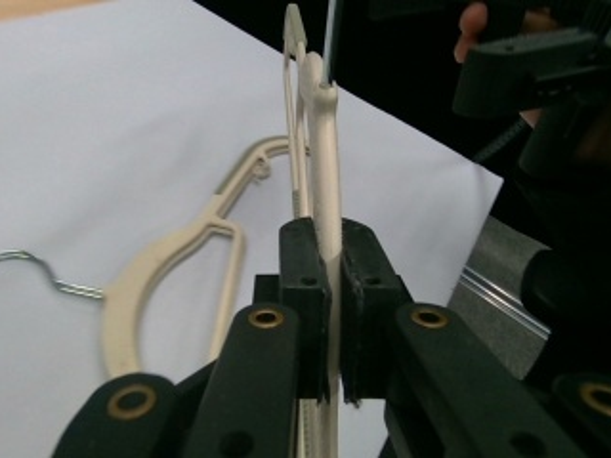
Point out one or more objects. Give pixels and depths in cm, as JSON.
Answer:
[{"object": "metal hook", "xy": [10, 256], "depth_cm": 24.1}]

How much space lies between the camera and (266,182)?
357 mm

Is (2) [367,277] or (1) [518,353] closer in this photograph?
(2) [367,277]

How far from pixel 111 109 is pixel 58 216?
0.429ft

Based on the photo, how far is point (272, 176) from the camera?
1.194 feet

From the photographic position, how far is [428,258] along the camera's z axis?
352 mm

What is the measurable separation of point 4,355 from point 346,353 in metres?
0.21

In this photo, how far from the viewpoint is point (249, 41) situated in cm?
52.2

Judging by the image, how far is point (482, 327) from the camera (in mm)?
1111

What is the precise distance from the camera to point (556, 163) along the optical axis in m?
0.24

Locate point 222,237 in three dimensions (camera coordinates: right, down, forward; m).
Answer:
(-0.061, 0.006, 0.302)

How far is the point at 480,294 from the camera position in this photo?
1183 mm

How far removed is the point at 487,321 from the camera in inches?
44.48

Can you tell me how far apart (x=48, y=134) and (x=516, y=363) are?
113.2 centimetres

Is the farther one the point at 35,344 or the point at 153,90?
the point at 153,90

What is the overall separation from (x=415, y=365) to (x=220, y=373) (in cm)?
3.0

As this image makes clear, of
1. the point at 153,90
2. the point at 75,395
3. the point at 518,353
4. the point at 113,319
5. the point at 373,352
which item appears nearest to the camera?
the point at 373,352

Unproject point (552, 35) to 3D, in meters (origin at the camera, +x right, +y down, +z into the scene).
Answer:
(0.080, -0.063, 0.139)
